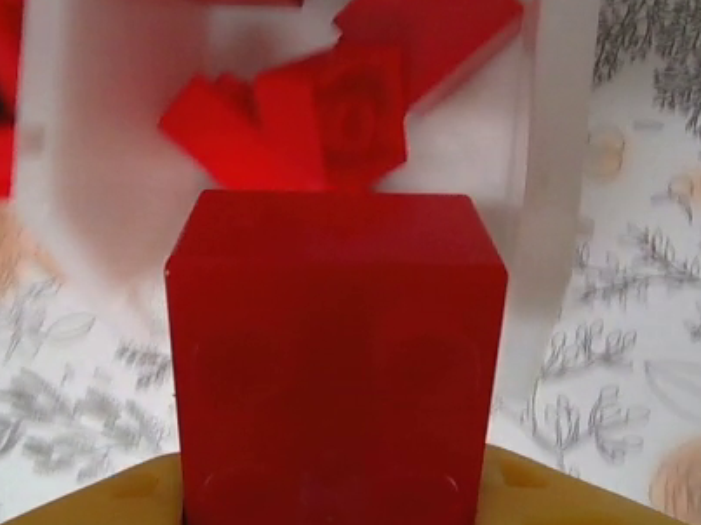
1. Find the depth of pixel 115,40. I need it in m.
I'd say 0.160 m.
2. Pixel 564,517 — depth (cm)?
It's about 7.2 cm away.
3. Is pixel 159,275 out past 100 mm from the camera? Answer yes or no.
yes
